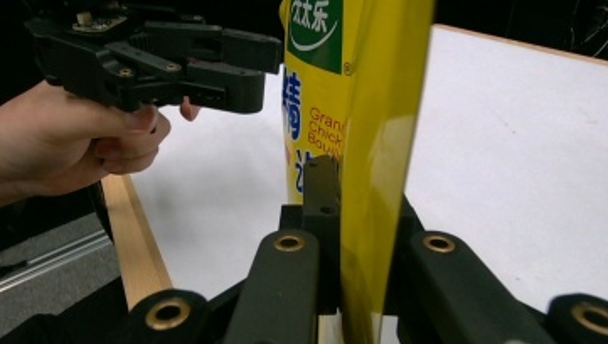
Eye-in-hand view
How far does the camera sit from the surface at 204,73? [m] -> 0.189 metres
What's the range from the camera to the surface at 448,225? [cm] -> 25.8 centimetres
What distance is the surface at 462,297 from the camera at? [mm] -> 58 millimetres
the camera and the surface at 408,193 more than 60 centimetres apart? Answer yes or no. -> No
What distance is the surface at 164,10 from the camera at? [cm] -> 24.2 centimetres
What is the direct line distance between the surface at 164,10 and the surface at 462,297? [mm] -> 252 millimetres
